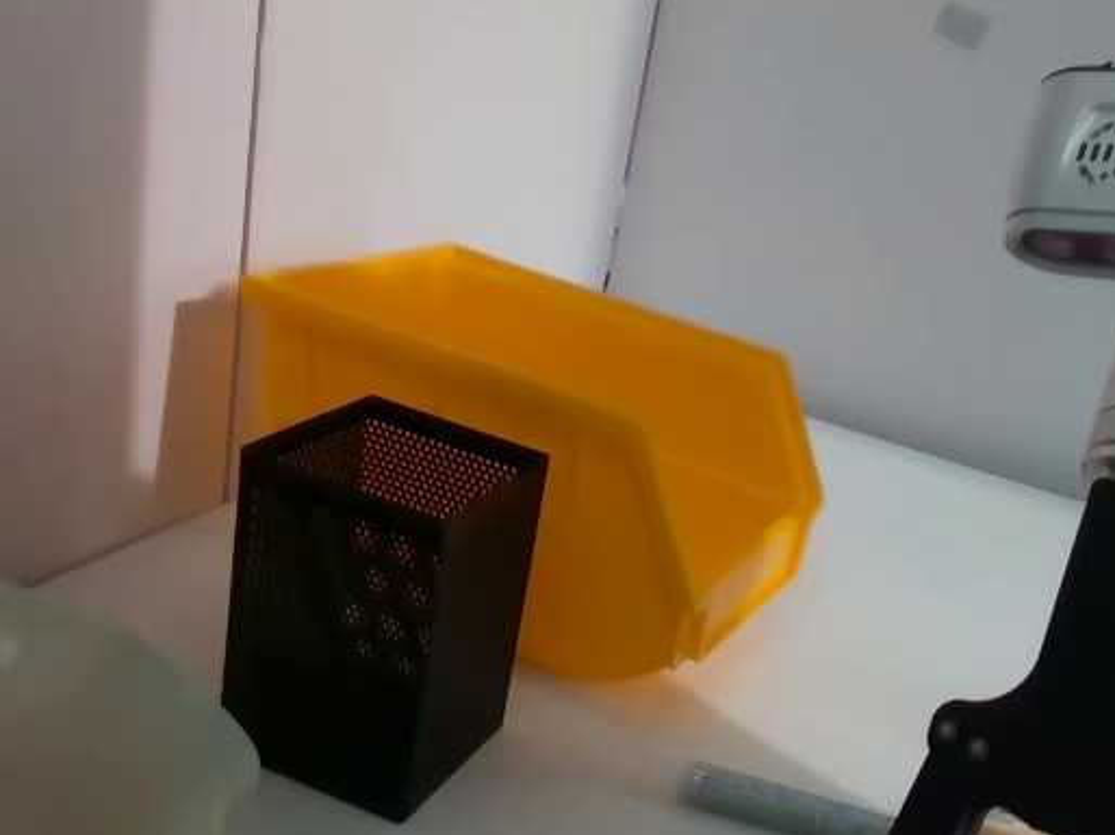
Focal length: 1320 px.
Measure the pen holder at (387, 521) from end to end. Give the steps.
Actual size: about 13.1 cm
Edge pixels: (337, 797), (403, 408)
Apparent size = sqrt((403 - 337)^2 + (797 - 408)^2) = 395 px
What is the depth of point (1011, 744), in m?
0.32
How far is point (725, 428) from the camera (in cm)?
58.8
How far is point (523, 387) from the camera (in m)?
0.48
